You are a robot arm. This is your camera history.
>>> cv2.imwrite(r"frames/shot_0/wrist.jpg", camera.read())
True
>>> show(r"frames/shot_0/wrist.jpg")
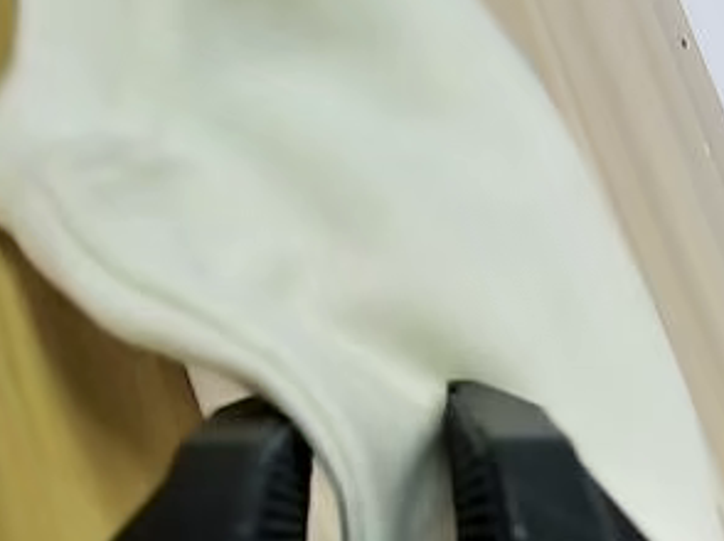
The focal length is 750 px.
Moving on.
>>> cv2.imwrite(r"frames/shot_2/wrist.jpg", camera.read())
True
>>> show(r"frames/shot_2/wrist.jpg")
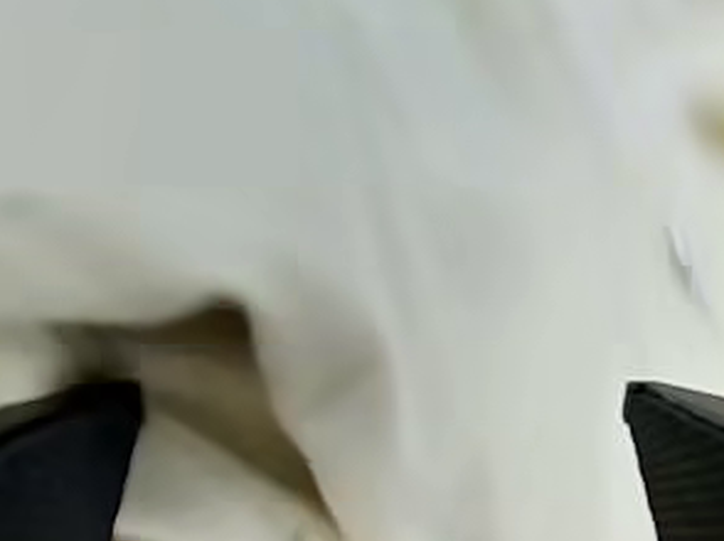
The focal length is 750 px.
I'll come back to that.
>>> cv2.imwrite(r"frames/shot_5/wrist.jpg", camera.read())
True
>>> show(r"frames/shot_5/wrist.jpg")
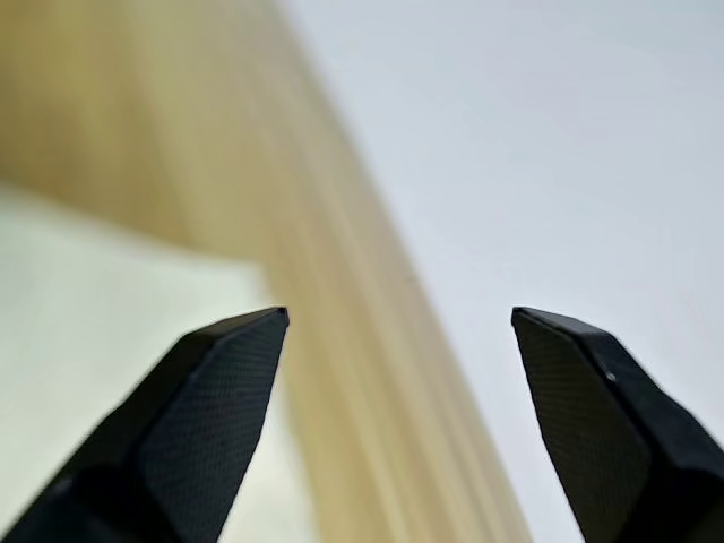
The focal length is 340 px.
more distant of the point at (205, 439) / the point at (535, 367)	The point at (535, 367)
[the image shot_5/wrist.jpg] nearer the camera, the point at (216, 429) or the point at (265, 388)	The point at (216, 429)
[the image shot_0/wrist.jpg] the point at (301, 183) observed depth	5 in
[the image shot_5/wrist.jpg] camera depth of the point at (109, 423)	2 in
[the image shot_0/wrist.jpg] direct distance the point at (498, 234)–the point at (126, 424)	3 in
